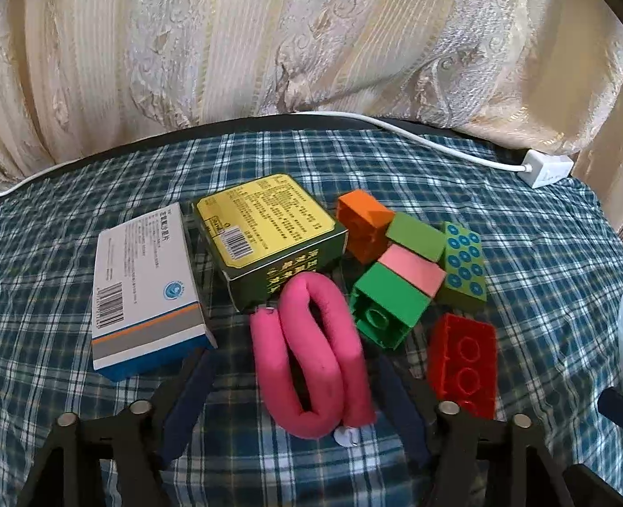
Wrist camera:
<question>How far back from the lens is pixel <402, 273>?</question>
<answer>0.125 m</answer>
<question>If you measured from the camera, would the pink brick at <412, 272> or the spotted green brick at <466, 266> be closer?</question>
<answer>The pink brick</answer>
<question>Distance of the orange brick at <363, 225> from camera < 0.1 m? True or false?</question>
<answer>False</answer>
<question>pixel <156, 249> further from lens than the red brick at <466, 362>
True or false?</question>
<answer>True</answer>
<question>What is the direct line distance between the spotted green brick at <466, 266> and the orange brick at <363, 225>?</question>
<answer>0.071 m</answer>
